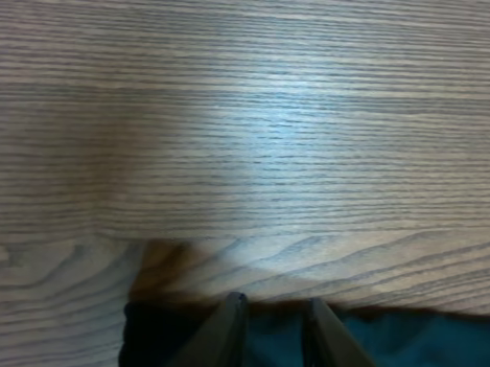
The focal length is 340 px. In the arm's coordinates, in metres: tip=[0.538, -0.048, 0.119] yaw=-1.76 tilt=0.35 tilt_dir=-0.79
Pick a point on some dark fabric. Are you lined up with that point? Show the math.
Dark fabric: pixel (420, 344)
Where the gripper would land: (236, 210)
Offset right in the image ≈ 0.138 m
Offset up in the image ≈ -0.109 m
Image right, in the arm's axes = (cos(yaw), sin(yaw)) = (cos(-1.76), sin(-1.76)) = (-0.188, -0.982)
Image up, in the arm's axes = (-sin(yaw), cos(yaw)) = (0.982, -0.188)
Move = offset right · image right + offset up · image up = 0.138 · (-0.188, -0.982) + (-0.109) · (0.982, -0.188) = (-0.133, -0.115) m
New position = tip + move = (0.538, -0.048) + (-0.133, -0.115) = (0.405, -0.163) m
Distance to move = √((-0.133)² + (-0.115)²) = 0.176 m
Lined up (within 0.02 m)? 0.176 ≥ 0.02, so no
